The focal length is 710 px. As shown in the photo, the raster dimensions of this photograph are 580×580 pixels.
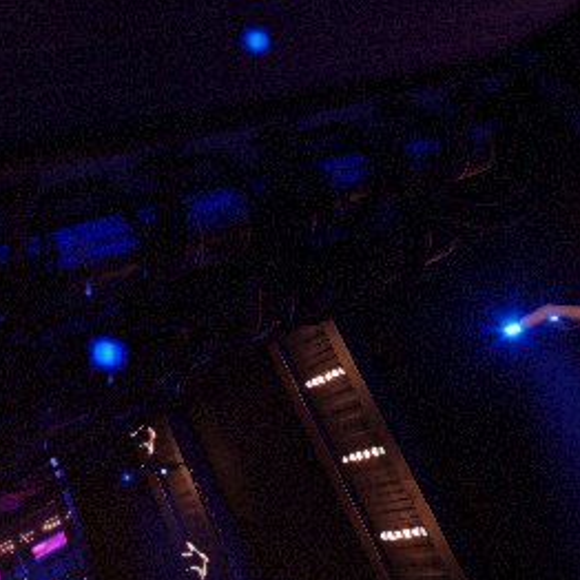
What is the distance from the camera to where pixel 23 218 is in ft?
18.2

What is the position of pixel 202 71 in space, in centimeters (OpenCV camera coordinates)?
(-76, -186, 575)

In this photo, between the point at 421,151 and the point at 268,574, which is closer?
the point at 421,151

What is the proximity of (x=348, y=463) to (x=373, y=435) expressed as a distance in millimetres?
1174

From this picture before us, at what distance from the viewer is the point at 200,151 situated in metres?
7.00

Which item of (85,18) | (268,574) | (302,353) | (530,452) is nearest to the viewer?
(85,18)

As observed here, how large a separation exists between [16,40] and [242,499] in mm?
18642

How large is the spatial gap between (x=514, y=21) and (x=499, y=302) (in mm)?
5589

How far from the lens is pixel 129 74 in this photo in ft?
16.9

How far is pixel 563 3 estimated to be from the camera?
353 inches

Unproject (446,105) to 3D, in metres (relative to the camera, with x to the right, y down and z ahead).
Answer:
(2.23, -2.78, 10.52)

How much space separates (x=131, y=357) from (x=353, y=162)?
4414 mm

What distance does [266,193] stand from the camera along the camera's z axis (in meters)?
8.29

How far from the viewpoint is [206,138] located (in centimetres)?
672

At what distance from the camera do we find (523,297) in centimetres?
1267

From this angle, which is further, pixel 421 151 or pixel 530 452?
pixel 530 452

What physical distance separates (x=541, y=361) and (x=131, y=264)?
27.0ft

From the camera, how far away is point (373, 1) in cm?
608

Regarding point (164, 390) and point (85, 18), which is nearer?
point (85, 18)

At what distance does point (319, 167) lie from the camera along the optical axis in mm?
9020

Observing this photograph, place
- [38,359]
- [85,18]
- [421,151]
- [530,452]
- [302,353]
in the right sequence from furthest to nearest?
[302,353] → [530,452] → [421,151] → [38,359] → [85,18]

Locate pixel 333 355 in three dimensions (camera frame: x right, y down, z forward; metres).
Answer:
(0.78, 1.25, 15.69)

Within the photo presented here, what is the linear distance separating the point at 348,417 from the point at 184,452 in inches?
290
